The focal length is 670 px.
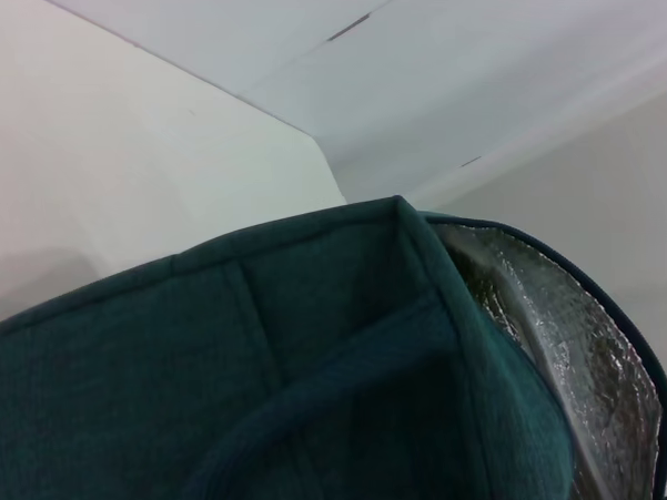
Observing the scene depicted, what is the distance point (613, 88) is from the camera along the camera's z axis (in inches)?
46.02

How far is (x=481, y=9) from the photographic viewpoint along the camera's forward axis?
66.5 cm

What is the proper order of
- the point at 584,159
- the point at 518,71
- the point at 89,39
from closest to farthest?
the point at 89,39, the point at 518,71, the point at 584,159

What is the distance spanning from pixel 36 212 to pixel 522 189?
1.308 meters

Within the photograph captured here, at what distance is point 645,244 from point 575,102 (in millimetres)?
469

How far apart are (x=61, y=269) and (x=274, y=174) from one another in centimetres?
34.5

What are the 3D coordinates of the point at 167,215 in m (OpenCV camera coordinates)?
(-0.108, -0.022, 0.437)

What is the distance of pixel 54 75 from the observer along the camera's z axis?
0.393 metres

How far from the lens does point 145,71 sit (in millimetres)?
500

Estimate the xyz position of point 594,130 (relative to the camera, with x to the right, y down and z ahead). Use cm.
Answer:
(55.1, -25.4, 144.5)

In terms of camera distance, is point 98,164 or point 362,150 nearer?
point 98,164

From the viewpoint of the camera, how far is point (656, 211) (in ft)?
4.758

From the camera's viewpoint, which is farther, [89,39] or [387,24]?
[387,24]

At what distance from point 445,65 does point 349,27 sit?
208 mm

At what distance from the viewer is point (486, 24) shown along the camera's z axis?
705mm

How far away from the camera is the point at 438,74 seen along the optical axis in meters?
0.790

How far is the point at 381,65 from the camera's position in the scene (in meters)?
0.703

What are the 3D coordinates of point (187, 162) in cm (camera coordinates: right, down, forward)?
(-10.7, -6.4, 49.5)

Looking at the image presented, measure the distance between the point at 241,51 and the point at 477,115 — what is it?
52.9cm

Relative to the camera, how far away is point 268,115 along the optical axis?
0.705 m

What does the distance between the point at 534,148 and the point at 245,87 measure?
2.941 ft

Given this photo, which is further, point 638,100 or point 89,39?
point 638,100

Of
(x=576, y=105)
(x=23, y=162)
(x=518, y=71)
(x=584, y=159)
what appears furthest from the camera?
(x=584, y=159)
